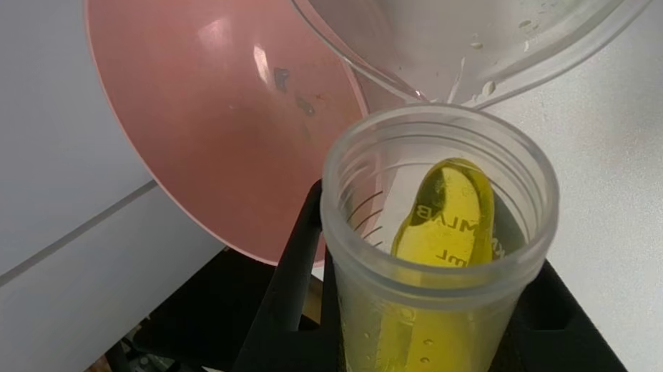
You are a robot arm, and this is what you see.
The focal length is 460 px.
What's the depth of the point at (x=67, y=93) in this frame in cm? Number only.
28.9

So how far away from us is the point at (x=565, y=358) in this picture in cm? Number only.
6.9

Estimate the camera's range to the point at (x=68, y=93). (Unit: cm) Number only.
28.9

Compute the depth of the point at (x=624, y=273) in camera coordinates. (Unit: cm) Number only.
21.0

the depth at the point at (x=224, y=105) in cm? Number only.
25.8

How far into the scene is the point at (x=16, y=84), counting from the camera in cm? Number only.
26.0

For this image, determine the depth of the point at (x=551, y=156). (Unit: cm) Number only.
20.2

